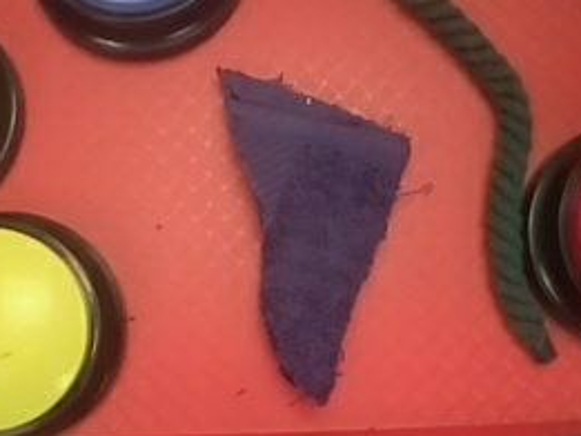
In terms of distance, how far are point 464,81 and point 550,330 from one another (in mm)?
104

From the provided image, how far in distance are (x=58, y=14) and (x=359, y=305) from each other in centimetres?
16.1

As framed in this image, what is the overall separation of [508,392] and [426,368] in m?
0.03

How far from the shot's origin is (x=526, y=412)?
11.20 inches

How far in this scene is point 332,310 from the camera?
0.886 ft

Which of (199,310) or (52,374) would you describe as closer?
(52,374)

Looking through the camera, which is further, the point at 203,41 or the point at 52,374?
the point at 203,41

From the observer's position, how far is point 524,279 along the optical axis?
0.29 m

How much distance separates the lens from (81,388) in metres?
0.25

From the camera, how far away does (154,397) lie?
0.28m

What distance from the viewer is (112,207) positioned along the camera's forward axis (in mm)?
284

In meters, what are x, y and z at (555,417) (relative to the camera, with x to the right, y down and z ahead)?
(0.105, 0.078, 0.285)

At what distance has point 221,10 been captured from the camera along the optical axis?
0.945ft

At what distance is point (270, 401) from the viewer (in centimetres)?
27.8

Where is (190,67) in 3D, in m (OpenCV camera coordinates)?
(-0.039, -0.059, 0.294)

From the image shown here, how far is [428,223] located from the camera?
0.29 metres

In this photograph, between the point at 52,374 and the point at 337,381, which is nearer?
the point at 52,374

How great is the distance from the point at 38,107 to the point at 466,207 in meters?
0.17

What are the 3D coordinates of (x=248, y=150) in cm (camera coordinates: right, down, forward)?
(-1.5, -2.5, 27.1)

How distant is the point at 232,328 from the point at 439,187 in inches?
3.86

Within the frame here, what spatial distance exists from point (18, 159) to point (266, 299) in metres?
0.11
